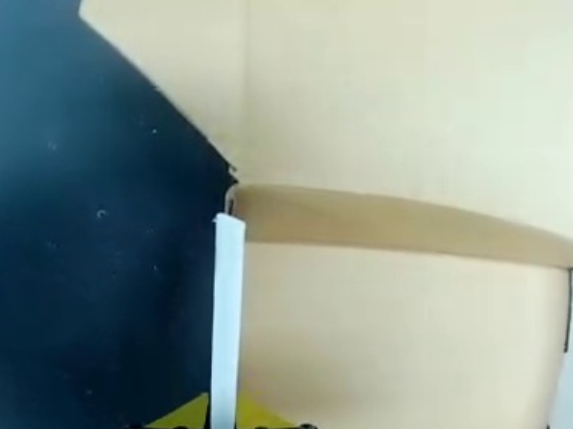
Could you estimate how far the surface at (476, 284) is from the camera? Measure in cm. Roughly 12.5cm from the viewpoint.
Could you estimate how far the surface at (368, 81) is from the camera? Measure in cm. Roughly 12.5cm from the viewpoint.
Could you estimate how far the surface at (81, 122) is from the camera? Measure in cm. Roughly 10.6cm from the viewpoint.
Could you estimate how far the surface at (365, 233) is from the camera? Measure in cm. Roughly 11.7cm from the viewpoint.
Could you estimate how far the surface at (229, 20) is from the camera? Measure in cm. Roughly 12.2cm from the viewpoint.
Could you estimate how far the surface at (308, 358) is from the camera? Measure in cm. Roughly 10.7cm from the viewpoint.
